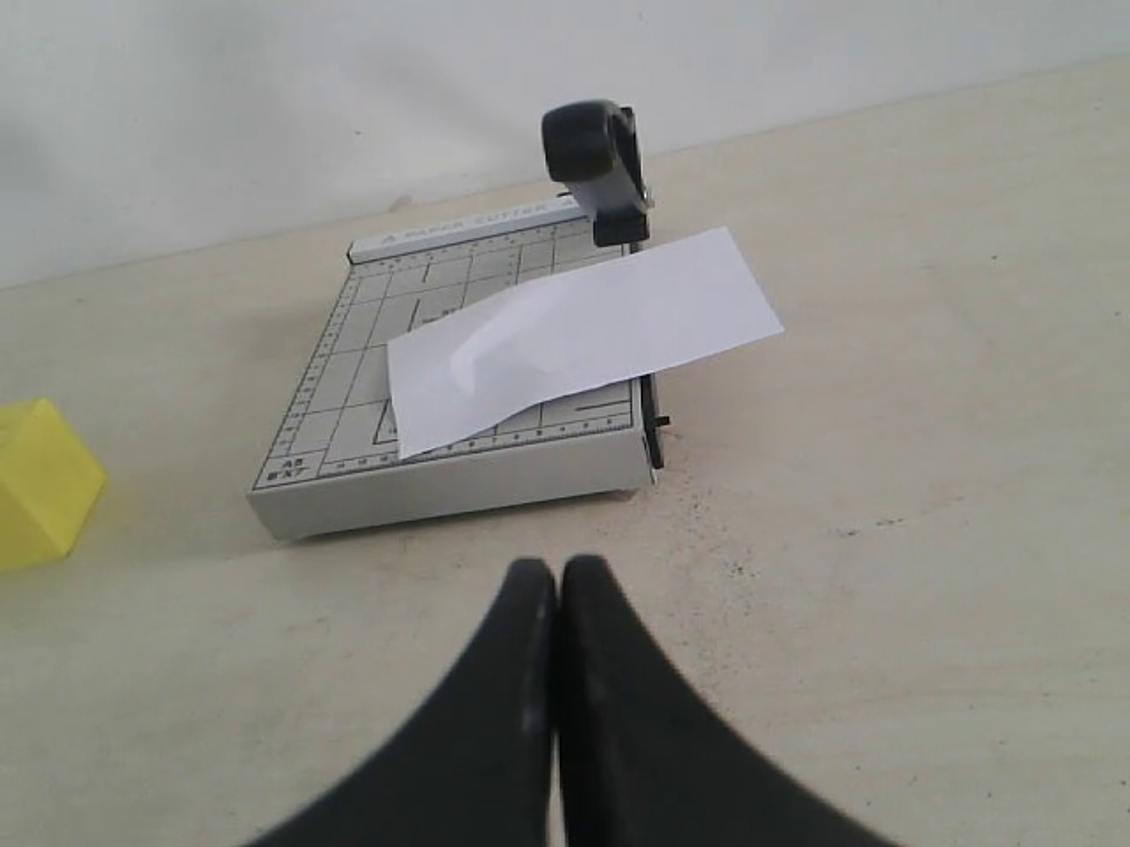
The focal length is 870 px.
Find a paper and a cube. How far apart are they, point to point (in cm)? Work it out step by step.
Paper: at (673, 304), depth ≈ 39.6 cm
Cube: at (53, 480), depth ≈ 44.7 cm
Gap across the image ≈ 32.1 cm
Depth gap = 44.7 − 39.6 = 5.1 cm
Total distance = √(gap across the image² + depth gap²) = √(32.1² + 5.1²) = 32.5 cm
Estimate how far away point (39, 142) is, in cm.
68.6
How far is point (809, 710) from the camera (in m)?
0.28
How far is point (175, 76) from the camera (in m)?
0.65
